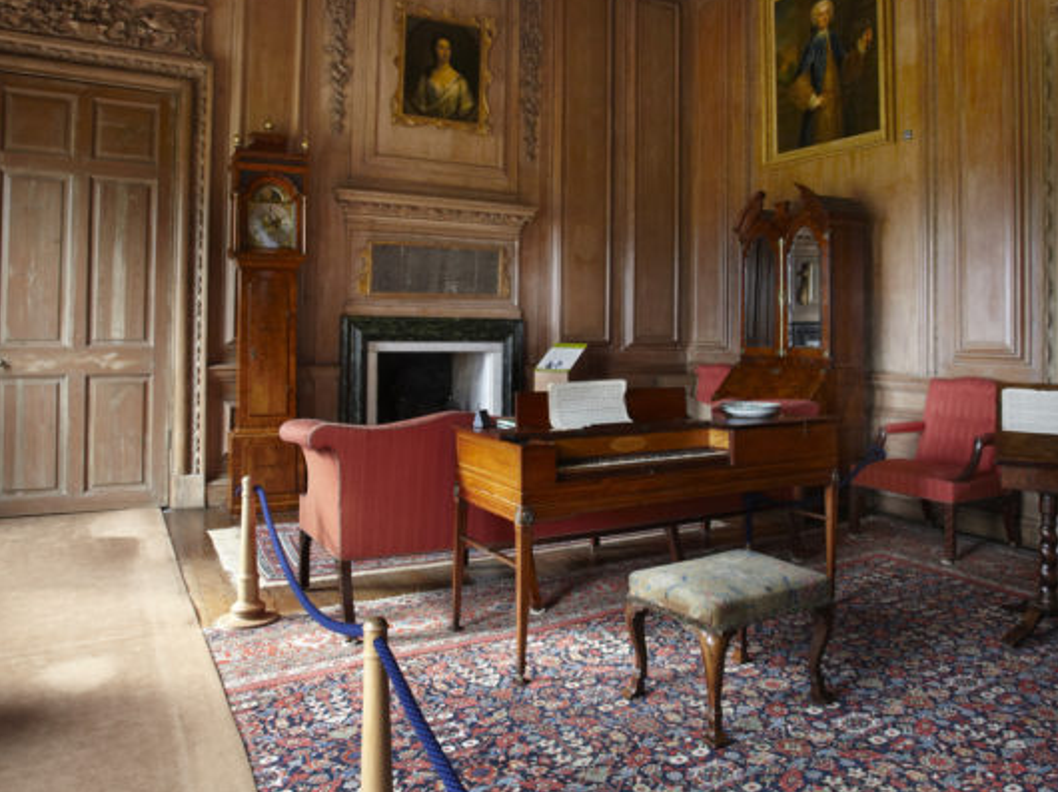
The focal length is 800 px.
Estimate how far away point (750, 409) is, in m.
3.65
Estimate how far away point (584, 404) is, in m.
3.41
